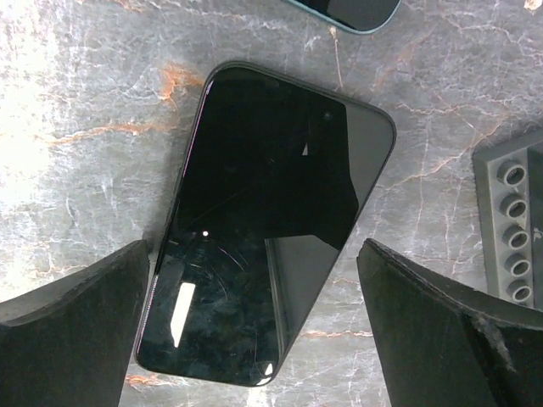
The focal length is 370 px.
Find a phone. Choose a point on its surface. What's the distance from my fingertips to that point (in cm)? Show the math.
Where the fingertips would meet: pixel (253, 246), depth ≈ 15.0 cm
Phone: pixel (292, 144), depth ≈ 13.2 cm
Forward = object depth − fingertip depth = 13.2 − 15.0 = -1.8 cm
Right of the fingertips ≈ 1.4 cm
Down from the fingertips ≈ -3.8 cm
Total distance = √(forward² + right² + down²) = √((-1.8)² + 1.4² + (-3.8)²) = 4.4 cm
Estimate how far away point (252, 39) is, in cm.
12.3
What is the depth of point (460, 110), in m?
0.141
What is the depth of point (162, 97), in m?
0.128
